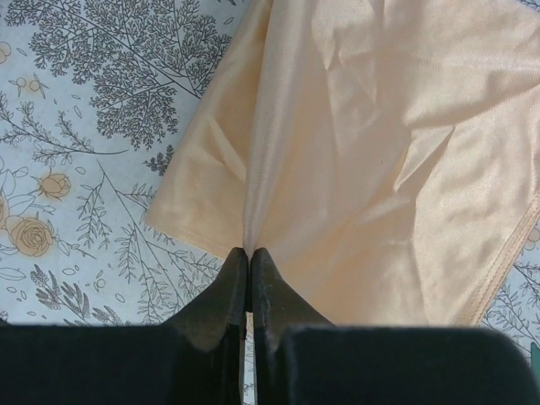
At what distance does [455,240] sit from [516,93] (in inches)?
4.18

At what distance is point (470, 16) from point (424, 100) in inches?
2.38

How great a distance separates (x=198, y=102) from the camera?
0.263 m

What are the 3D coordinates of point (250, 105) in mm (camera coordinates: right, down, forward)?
(-13, -63, 256)

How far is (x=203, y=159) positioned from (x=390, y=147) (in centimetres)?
12.5

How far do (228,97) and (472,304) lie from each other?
22.1cm

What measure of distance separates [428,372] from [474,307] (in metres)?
0.290

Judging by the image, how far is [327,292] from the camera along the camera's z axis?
0.871 feet

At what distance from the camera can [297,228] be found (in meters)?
0.253

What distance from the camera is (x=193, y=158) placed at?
0.257 meters

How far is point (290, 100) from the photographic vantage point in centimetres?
24.9

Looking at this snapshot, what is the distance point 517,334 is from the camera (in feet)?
0.949

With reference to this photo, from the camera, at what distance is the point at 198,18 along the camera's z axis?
25.9 centimetres

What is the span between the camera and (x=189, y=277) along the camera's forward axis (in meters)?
0.271

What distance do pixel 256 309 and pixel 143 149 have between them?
20.3cm

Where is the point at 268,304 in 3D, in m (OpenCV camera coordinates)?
(-0.001, 0.023, 0.089)

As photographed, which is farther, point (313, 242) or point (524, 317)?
point (524, 317)

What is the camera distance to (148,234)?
10.52 inches

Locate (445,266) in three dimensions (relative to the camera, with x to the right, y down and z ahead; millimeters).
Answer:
(122, 45, 279)

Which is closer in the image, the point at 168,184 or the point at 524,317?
the point at 168,184
